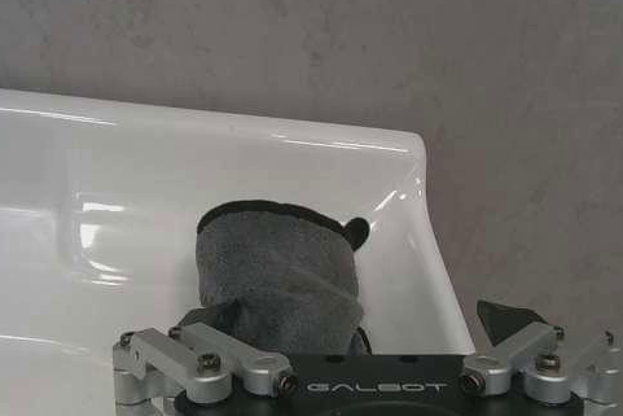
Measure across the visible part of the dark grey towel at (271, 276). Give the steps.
Physical size ≈ 8.0 cm
Edges: (196, 265), (357, 289)
Size in the image = sqrt((357 - 196)^2 + (289 - 265)^2) = 163 px
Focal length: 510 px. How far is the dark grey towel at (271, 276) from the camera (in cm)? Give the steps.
Distance = focal length * physical size / size in the image = 510 * 8.0 / 163 = 25.0 cm
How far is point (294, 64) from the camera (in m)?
0.310
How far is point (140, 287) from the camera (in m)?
0.283
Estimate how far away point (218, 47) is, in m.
0.296
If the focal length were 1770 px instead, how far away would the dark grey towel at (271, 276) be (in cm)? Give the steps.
Distance = focal length * physical size / size in the image = 1770 * 8.0 / 163 = 86.9 cm
